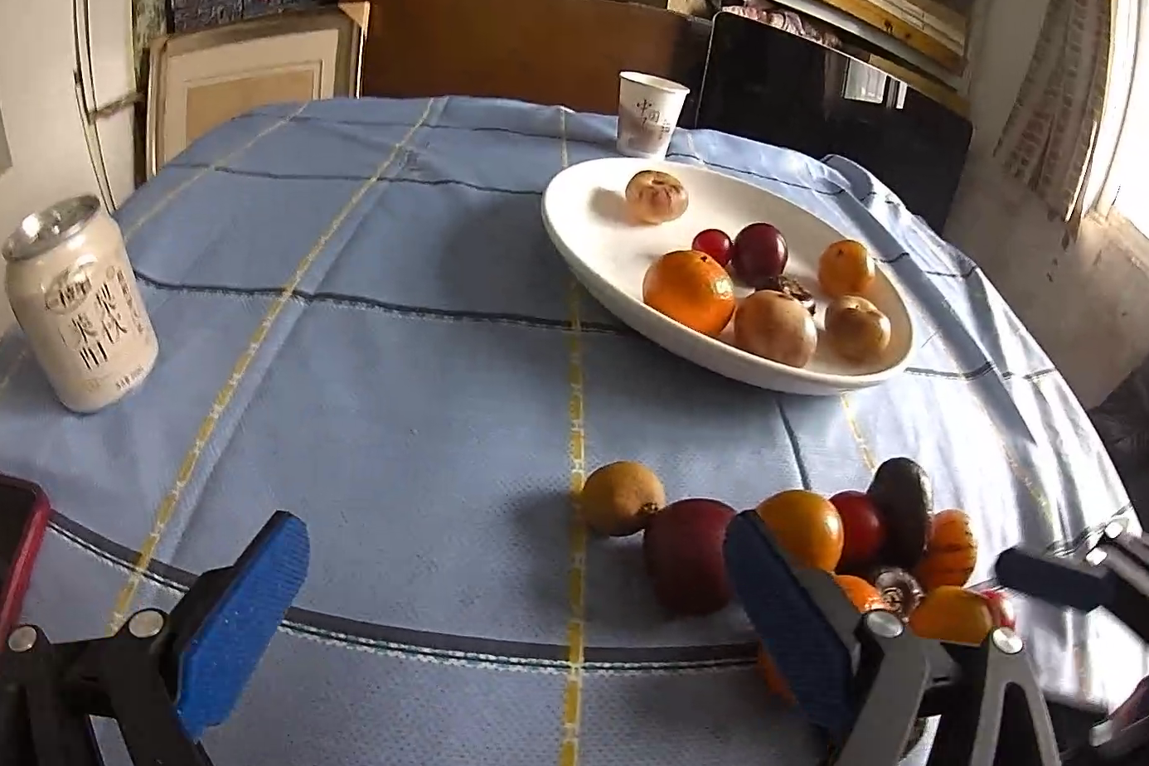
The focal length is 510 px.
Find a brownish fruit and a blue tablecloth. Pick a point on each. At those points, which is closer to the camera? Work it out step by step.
Brownish fruit: pixel (622, 497), depth ~ 16.7 cm
Blue tablecloth: pixel (399, 410), depth ~ 21.3 cm
Depths: 16.7 < 21.3
Answer: brownish fruit
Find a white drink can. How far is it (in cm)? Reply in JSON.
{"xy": [79, 307], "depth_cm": 15.4}
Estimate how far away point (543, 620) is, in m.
0.15
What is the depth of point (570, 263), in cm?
24.8
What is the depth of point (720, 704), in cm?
13.2
